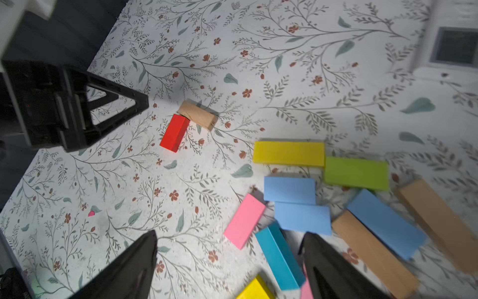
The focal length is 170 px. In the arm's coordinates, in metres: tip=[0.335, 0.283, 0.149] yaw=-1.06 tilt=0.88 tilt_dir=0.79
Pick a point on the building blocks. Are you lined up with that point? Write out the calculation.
Building blocks: at (297, 215)
Where the gripper would land if lowered vertically: (263, 229)
Error right in the picture ≈ 0.040 m
Error up in the picture ≈ 0.016 m
Picture right, in the arm's axes = (cos(yaw), sin(yaw)) = (cos(-1.06), sin(-1.06)) = (0.489, -0.872)
Picture up, in the arm's axes = (-sin(yaw), cos(yaw)) = (0.872, 0.489)
Move = error right * picture right + error up * picture up = 0.040 * (0.489, -0.872) + 0.016 * (0.872, 0.489) = (0.034, -0.027) m
New position = tip + move = (0.335, 0.283) + (0.034, -0.027) = (0.369, 0.256) m
Distance to move = sqrt(0.034^2 + (-0.027)^2) = 0.043 m
Lined up (within 0.02 m)? 0.043 >= 0.02, so no
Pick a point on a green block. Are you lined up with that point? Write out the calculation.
Green block: at (356, 174)
Where the gripper would land if lowered vertically: (263, 229)
Error right in the picture ≈ 0.107 m
Error up in the picture ≈ 0.057 m
Picture right, in the arm's axes = (cos(yaw), sin(yaw)) = (cos(-1.06), sin(-1.06)) = (0.489, -0.872)
Picture up, in the arm's axes = (-sin(yaw), cos(yaw)) = (0.872, 0.489)
Move = error right * picture right + error up * picture up = 0.107 * (0.489, -0.872) + 0.057 * (0.872, 0.489) = (0.102, -0.065) m
New position = tip + move = (0.335, 0.283) + (0.102, -0.065) = (0.437, 0.218) m
Distance to move = sqrt(0.102^2 + (-0.065)^2) = 0.121 m
Lined up (within 0.02 m)? 0.121 >= 0.02, so no
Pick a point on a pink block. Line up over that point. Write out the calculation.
Pink block: at (244, 220)
Where the gripper would land if lowered vertically: (263, 229)
Error right in the picture ≈ -0.025 m
Error up in the picture ≈ 0.008 m
Picture right, in the arm's axes = (cos(yaw), sin(yaw)) = (cos(-1.06), sin(-1.06)) = (0.489, -0.872)
Picture up, in the arm's axes = (-sin(yaw), cos(yaw)) = (0.872, 0.489)
Move = error right * picture right + error up * picture up = -0.025 * (0.489, -0.872) + 0.008 * (0.872, 0.489) = (-0.005, 0.026) m
New position = tip + move = (0.335, 0.283) + (-0.005, 0.026) = (0.330, 0.309) m
Distance to move = sqrt((-0.005)^2 + 0.026^2) = 0.026 m
Already lined up (within 0.02 m)? 0.026 >= 0.02, so no
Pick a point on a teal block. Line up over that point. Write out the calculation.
Teal block: at (279, 258)
Where the gripper would land if lowered vertically: (263, 229)
Error right in the picture ≈ 0.016 m
Error up in the picture ≈ -0.026 m
Picture right, in the arm's axes = (cos(yaw), sin(yaw)) = (cos(-1.06), sin(-1.06)) = (0.489, -0.872)
Picture up, in the arm's axes = (-sin(yaw), cos(yaw)) = (0.872, 0.489)
Move = error right * picture right + error up * picture up = 0.016 * (0.489, -0.872) + (-0.026) * (0.872, 0.489) = (-0.015, -0.027) m
New position = tip + move = (0.335, 0.283) + (-0.015, -0.027) = (0.320, 0.256) m
Distance to move = sqrt((-0.015)^2 + (-0.027)^2) = 0.031 m
Already lined up (within 0.02 m)? 0.031 >= 0.02, so no
